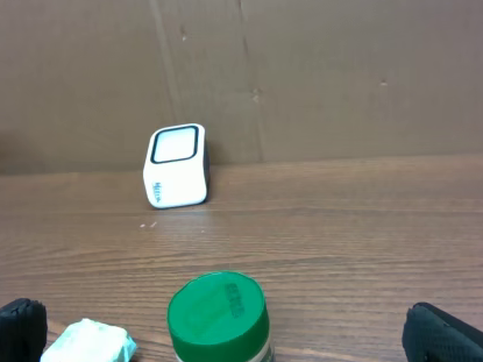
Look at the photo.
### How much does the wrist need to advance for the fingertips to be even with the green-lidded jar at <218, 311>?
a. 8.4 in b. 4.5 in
b.

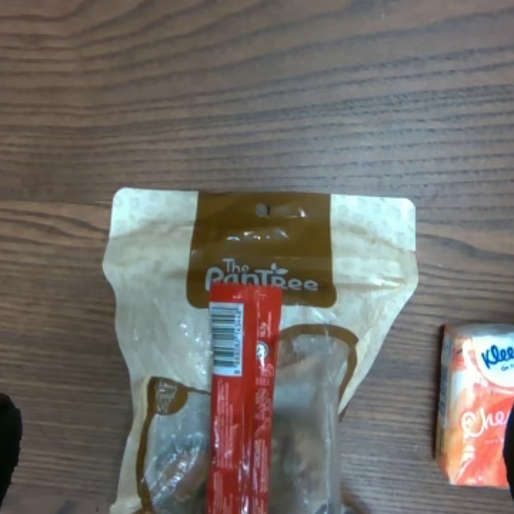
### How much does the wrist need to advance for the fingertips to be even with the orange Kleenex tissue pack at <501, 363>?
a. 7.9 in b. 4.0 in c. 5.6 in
b.

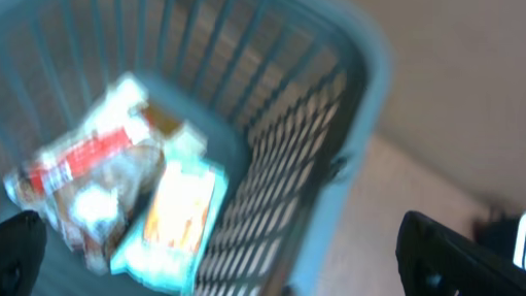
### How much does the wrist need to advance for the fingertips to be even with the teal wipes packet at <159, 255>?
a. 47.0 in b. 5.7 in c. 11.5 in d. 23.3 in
b.

